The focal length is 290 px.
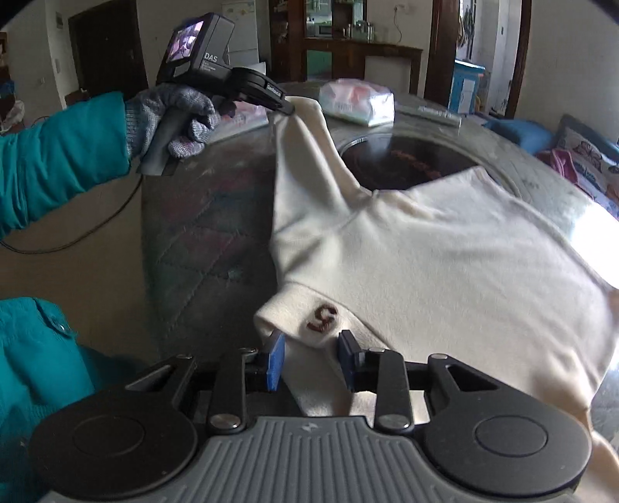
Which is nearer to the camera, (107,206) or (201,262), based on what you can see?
(201,262)

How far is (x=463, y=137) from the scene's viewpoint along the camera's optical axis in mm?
461

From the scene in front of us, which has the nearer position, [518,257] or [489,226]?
[518,257]

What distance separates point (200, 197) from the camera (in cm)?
31.3

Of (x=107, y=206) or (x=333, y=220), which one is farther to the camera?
(x=107, y=206)

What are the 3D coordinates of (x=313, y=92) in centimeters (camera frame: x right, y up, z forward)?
(1.2, 46.0, 65.4)

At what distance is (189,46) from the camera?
8.70 inches

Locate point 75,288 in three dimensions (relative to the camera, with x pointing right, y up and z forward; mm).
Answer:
(-1273, -104, 1184)

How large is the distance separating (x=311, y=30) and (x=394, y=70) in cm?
275.7

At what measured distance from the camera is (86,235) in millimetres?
1481

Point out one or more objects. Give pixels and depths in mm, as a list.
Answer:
- small brown logo [323,317]: 168 mm
- collar [294,310]: 167 mm

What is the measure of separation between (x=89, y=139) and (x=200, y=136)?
4.85 inches

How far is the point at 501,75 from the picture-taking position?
2704 millimetres

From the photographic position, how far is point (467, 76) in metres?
2.248

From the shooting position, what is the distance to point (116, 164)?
0.238 m

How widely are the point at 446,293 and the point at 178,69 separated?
1.088ft

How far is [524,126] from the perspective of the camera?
1.045 metres

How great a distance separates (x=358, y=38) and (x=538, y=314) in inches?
109.92
